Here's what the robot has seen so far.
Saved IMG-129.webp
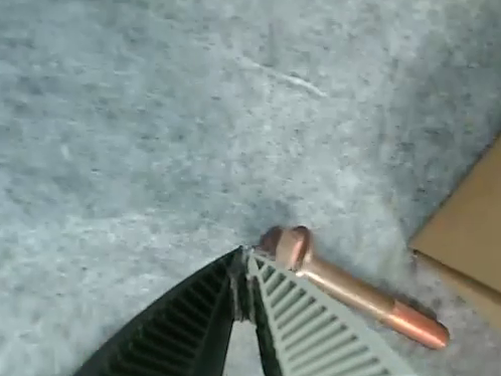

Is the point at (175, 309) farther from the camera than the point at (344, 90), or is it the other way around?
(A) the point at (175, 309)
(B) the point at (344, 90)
B
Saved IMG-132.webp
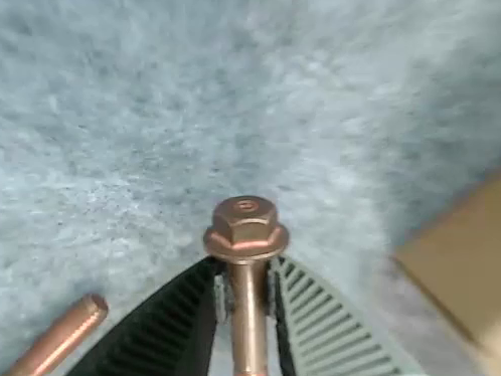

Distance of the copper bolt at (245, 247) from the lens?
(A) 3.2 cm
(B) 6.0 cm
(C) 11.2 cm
C
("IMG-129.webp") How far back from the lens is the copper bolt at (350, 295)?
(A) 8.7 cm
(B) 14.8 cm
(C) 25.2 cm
B
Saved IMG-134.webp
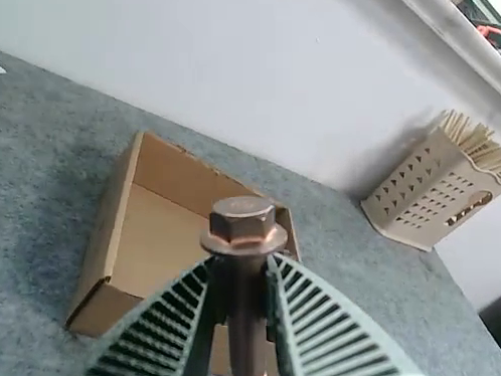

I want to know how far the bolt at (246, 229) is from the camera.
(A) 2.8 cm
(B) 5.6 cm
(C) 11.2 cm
C
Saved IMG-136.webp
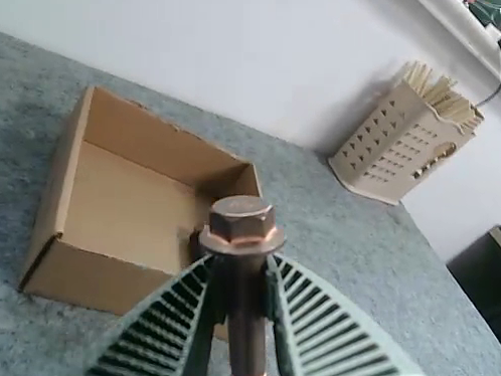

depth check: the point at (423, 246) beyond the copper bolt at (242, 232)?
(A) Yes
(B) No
A
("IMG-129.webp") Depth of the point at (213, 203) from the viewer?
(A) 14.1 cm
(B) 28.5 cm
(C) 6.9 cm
A
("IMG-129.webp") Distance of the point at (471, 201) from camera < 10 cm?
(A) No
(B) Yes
A
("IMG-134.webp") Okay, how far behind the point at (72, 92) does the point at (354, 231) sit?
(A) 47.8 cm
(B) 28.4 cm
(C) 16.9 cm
C
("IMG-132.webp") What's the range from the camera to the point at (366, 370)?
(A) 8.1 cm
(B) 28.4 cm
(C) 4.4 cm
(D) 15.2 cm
A
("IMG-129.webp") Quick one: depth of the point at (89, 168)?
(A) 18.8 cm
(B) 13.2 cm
B
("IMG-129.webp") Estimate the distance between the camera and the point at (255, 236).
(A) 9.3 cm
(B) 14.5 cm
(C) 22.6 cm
B
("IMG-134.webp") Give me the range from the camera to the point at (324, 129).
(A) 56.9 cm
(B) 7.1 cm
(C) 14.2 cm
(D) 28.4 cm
A
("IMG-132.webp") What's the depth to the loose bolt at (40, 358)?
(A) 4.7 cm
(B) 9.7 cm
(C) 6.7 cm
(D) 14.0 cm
D
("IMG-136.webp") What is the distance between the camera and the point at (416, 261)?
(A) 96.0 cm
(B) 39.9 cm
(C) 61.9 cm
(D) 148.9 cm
C
